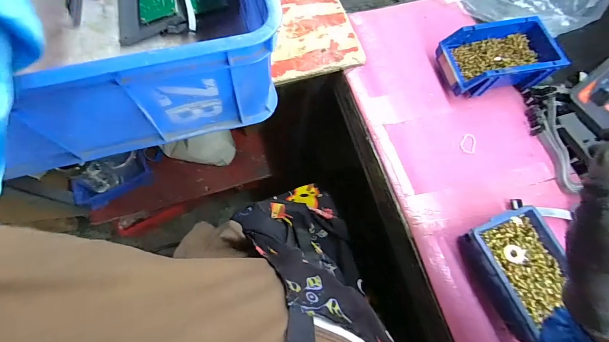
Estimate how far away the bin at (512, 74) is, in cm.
52.4
